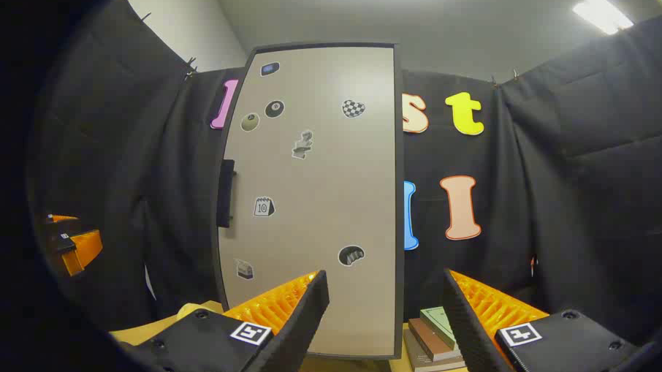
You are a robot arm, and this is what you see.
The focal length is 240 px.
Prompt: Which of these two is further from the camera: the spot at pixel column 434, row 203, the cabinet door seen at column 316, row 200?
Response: The spot at pixel column 434, row 203

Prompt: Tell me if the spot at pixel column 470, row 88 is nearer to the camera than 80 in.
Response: Yes

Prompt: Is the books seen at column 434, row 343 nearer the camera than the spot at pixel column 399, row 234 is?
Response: No

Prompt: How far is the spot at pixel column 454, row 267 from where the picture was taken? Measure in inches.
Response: Around 34.0 in

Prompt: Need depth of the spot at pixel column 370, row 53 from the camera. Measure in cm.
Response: Around 46.1 cm

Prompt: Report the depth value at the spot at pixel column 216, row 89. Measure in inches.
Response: Around 41.7 in

